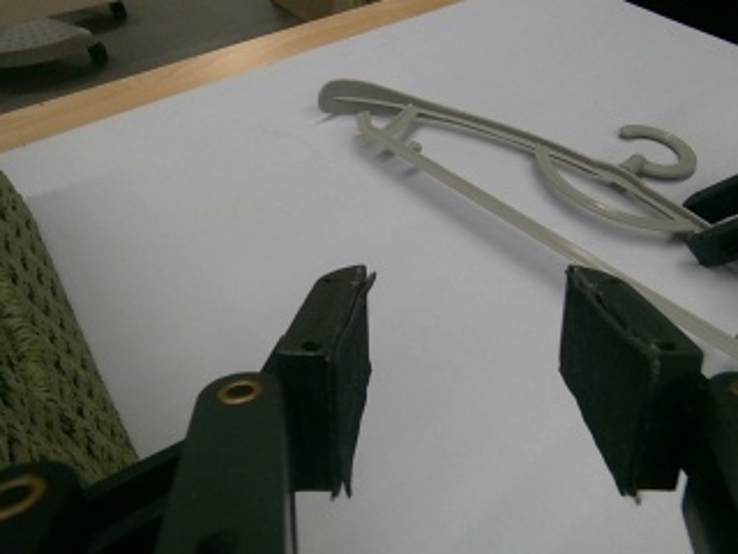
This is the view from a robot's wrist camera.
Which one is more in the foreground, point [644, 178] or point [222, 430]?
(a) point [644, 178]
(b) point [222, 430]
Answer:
b
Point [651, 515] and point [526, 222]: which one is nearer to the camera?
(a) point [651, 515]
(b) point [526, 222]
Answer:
a
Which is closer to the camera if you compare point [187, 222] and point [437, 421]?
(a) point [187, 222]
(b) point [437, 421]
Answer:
b
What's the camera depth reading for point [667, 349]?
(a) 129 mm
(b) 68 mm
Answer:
b
